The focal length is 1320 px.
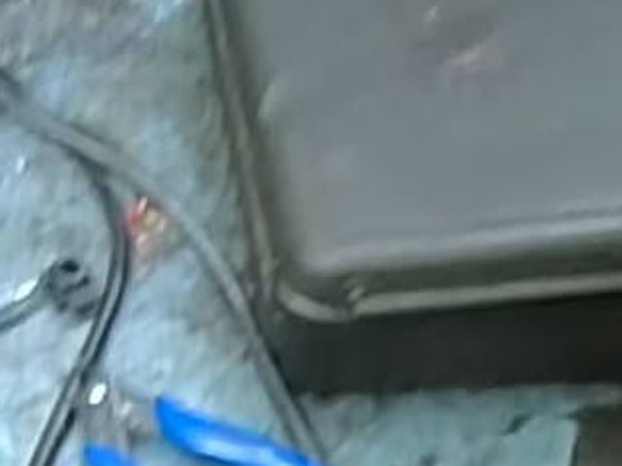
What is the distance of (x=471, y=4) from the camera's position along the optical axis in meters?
0.503

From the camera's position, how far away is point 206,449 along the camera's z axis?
1.392ft

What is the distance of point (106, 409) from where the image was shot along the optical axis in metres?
0.427

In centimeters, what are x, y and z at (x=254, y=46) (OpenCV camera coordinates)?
(-2.1, -6.8, 48.6)

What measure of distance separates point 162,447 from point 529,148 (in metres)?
0.154

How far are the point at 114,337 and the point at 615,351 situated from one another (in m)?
0.175

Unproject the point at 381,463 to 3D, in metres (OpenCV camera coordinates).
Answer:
(0.024, 0.077, 0.442)

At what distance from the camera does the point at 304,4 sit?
1.631ft

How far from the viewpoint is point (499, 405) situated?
0.466 meters

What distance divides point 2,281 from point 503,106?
18.7 centimetres

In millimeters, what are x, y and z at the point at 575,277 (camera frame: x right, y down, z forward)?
(82, 14, 423)

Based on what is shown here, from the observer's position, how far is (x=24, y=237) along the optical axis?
0.486 metres

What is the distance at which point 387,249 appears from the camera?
1.353ft

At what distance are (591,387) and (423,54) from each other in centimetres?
13.2

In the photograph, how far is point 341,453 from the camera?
0.440m

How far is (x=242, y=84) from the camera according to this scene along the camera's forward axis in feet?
1.579
